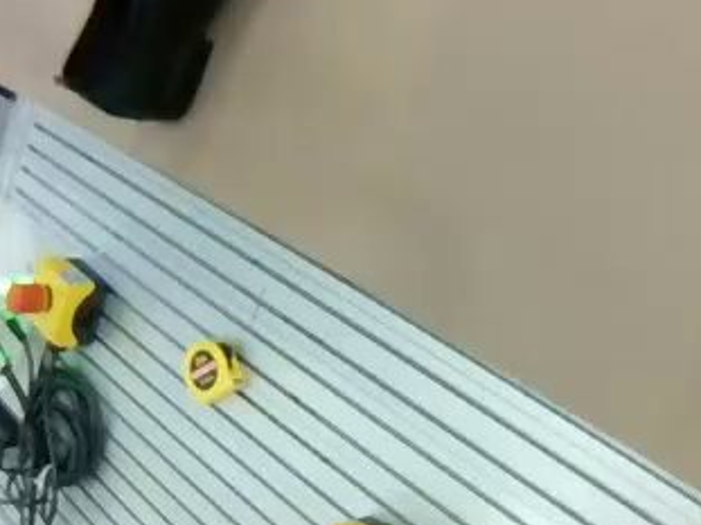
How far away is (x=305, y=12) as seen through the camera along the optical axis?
559 mm

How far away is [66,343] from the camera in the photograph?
0.89 m

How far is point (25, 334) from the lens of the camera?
3.087ft

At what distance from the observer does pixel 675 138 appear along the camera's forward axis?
1.332ft

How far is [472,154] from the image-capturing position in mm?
479

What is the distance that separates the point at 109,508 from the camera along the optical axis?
2.955 feet

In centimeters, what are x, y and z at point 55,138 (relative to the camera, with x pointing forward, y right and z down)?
(98.5, -36.9, -16.3)

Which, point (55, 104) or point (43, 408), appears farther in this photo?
point (43, 408)

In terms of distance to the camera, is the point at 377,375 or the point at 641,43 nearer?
the point at 641,43

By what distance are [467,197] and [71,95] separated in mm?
427

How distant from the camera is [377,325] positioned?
0.69 metres

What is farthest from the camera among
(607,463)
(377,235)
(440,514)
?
(440,514)

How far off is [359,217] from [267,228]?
0.259ft

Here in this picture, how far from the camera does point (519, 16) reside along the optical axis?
461 millimetres

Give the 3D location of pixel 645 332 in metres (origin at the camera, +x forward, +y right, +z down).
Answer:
(0.413, 0.156, 0.034)

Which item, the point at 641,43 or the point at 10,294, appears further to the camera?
the point at 10,294

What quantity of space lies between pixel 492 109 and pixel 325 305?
0.974ft

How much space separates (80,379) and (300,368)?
344 millimetres

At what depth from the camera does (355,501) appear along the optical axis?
691 mm

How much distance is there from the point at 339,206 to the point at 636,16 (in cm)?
22.5

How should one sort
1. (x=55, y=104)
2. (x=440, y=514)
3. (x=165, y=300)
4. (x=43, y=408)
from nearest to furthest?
1. (x=440, y=514)
2. (x=55, y=104)
3. (x=165, y=300)
4. (x=43, y=408)

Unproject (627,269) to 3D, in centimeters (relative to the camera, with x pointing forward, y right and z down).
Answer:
(42.1, 14.7, 0.1)

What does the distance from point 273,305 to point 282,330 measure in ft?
0.08
